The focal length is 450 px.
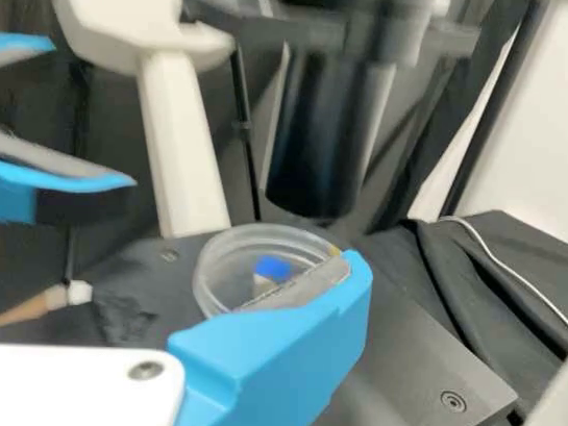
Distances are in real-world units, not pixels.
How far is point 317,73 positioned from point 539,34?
2.798ft

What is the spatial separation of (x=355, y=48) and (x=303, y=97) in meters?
0.029

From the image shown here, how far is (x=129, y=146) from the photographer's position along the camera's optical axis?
2.750 ft

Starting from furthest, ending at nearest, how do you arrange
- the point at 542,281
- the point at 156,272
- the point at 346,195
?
the point at 542,281
the point at 156,272
the point at 346,195

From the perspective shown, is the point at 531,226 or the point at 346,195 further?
the point at 531,226

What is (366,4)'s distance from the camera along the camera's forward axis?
0.493ft

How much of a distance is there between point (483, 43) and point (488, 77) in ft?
0.223

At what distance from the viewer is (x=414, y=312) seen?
28.3 centimetres

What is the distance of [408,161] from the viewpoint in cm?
104.2

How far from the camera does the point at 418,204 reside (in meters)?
1.102

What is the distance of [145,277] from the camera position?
268 millimetres

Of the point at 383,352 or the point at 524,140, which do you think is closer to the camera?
the point at 383,352

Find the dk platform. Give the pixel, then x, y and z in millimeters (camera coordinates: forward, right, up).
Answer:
[404, 382], at (235, 62, -87)

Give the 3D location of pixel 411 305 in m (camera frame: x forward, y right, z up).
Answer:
(0.288, 0.081, -0.059)

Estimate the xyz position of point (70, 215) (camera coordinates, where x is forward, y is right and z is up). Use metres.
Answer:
(0.234, -0.108, -0.001)

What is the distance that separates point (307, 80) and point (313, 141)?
0.96 inches

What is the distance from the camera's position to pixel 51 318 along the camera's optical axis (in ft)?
0.822

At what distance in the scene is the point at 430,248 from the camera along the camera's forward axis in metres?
0.691
